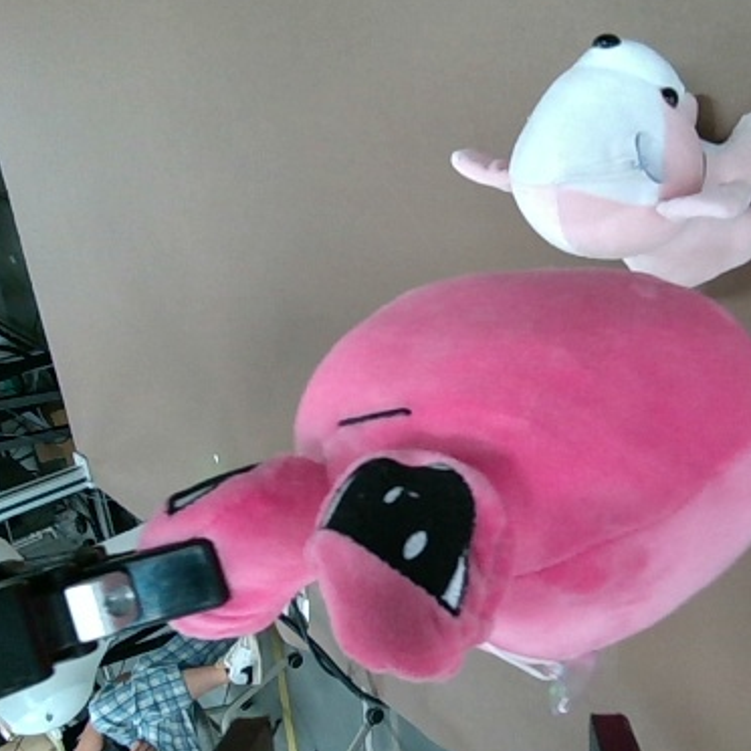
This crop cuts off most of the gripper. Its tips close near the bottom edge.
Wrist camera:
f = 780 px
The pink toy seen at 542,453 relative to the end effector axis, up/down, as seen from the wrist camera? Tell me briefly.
Target offset 5.7 centimeters up.

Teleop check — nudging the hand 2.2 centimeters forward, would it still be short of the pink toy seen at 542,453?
yep

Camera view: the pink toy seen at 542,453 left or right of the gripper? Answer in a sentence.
I'd say right.

